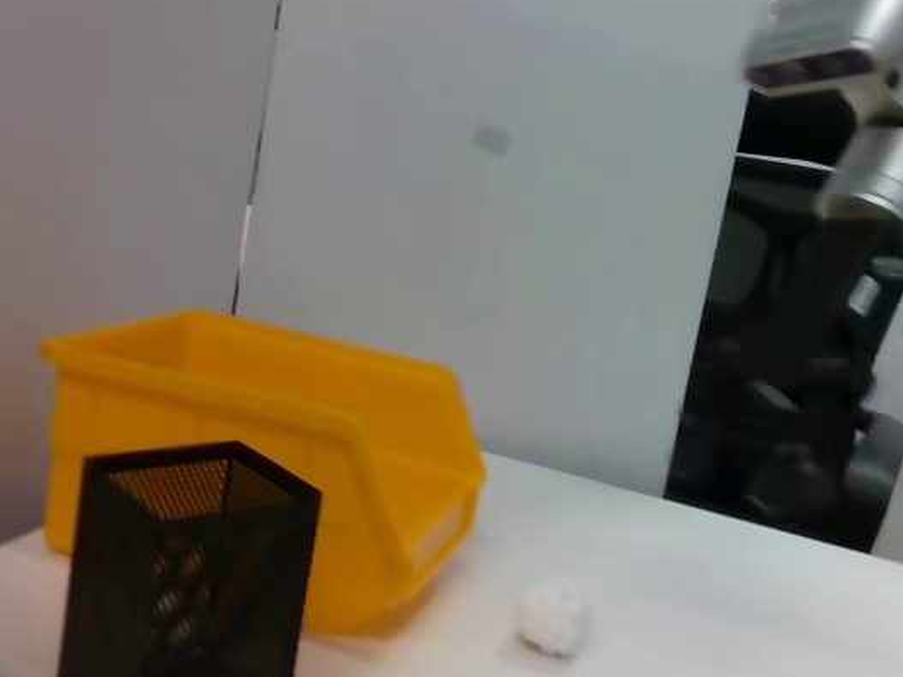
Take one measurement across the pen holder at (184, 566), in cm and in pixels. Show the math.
Physical size ~ 9.4 cm
Opposite edges: (73, 555), (308, 584)
Size in pixels = sqrt((308 - 73)**2 + (584 - 555)**2) = 237 px
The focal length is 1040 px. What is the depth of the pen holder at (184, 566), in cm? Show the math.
Depth = focal length * physical size / size in pixels = 1040 * 9.4 / 237 = 41.2 cm
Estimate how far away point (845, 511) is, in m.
1.306
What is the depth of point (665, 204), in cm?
85.2
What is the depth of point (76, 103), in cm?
63.5
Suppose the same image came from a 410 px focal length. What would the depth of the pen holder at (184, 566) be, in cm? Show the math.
Depth = focal length * physical size / size in pixels = 410 * 9.4 / 237 = 16.3 cm
